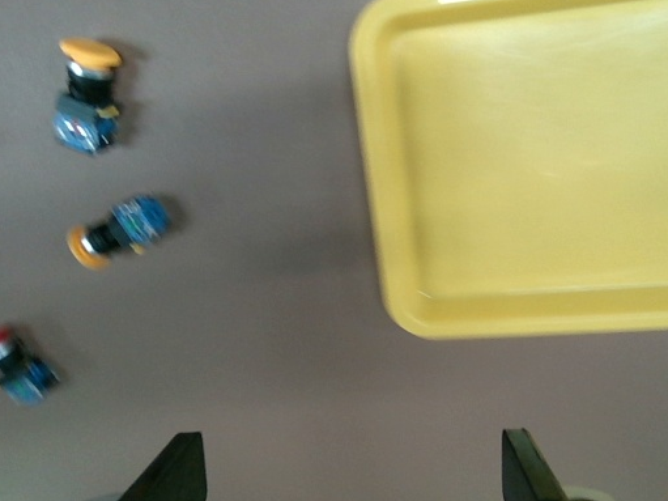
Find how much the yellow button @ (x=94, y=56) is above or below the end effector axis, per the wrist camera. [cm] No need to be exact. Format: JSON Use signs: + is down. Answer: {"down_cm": -18}
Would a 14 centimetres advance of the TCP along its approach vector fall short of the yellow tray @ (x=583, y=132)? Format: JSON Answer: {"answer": true}
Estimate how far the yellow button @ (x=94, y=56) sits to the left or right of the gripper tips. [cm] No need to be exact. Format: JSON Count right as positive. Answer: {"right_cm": -20}
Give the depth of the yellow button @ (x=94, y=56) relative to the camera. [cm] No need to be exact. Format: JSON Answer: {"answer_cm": 37}
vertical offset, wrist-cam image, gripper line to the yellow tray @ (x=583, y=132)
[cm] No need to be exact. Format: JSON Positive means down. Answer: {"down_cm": -13}
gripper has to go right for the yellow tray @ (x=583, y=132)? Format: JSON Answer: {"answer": true}
